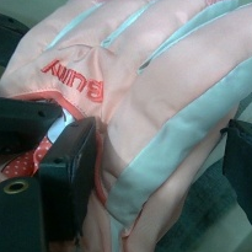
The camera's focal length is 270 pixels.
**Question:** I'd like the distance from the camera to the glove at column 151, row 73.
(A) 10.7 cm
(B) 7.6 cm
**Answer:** B

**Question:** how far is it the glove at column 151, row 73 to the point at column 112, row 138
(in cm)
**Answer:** 2.2 cm

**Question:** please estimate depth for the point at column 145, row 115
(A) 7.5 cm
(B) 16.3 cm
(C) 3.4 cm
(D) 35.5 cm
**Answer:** A

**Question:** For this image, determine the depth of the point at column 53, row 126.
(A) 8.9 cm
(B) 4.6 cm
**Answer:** A

